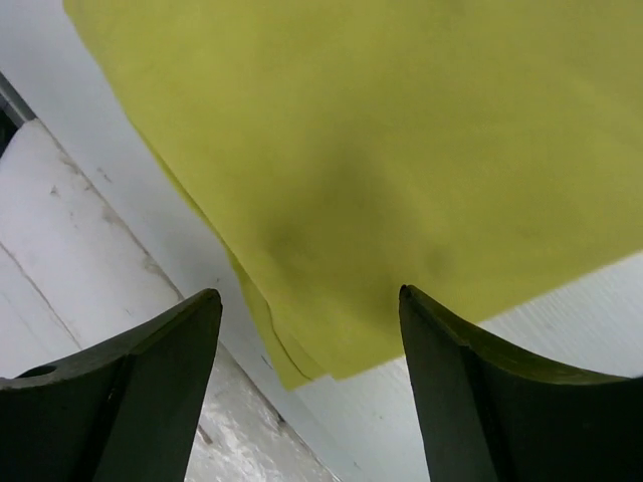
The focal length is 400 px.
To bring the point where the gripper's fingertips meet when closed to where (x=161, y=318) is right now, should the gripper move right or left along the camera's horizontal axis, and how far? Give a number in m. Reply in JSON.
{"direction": "left", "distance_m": 0.040}

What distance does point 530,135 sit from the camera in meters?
0.156

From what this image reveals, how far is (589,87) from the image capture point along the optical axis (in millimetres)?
150

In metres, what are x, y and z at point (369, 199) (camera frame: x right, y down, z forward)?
(0.020, -0.020, 0.176)

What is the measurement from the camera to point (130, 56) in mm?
200

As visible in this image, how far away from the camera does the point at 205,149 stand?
7.61 inches

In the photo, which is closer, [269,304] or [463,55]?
[463,55]

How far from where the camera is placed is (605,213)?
6.12 inches

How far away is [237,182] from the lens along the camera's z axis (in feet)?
0.624

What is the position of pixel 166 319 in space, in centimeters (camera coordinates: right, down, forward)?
(-4.3, 2.1, 10.9)

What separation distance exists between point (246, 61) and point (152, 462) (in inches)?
6.45

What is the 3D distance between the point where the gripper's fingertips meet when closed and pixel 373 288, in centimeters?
4.5

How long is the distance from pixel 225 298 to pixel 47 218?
0.146m

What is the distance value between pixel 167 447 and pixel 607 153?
0.593ft

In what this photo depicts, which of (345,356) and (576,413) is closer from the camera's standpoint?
(576,413)

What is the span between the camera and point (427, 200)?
0.559 ft

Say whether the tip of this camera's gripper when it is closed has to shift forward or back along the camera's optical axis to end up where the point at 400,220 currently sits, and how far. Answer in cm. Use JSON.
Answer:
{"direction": "forward", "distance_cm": 2.6}

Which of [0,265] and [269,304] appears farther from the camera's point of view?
[0,265]

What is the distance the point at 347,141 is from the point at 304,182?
27mm

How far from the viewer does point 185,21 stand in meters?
0.189

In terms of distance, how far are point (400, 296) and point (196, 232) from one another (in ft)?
0.441

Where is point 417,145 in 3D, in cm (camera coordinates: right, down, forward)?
(4.0, -4.2, 16.8)

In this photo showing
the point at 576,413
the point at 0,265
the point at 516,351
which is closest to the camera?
the point at 576,413

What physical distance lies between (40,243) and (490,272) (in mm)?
293

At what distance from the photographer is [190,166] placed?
196mm

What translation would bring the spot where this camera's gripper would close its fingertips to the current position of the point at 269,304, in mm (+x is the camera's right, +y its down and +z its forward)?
(-23, 13, 59)

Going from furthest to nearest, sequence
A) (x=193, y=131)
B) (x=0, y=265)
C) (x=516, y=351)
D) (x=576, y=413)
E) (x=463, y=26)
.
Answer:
1. (x=0, y=265)
2. (x=193, y=131)
3. (x=463, y=26)
4. (x=516, y=351)
5. (x=576, y=413)
